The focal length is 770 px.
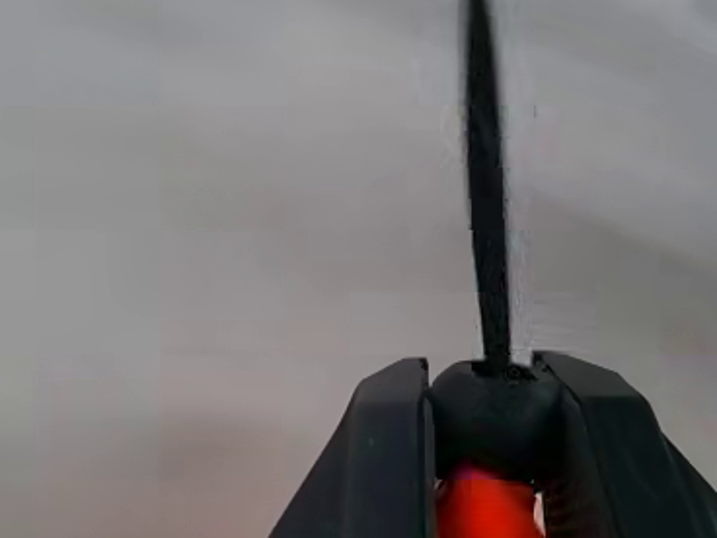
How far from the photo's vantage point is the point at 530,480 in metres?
0.082

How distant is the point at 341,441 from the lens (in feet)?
0.252

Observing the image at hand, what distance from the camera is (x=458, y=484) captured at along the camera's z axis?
0.081 metres

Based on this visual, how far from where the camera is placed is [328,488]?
70 mm

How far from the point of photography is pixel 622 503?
0.065 m

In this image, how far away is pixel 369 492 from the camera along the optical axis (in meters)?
0.067

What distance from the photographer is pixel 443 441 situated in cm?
8.3

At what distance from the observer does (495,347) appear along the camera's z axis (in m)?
0.095

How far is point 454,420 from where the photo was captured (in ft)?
0.275
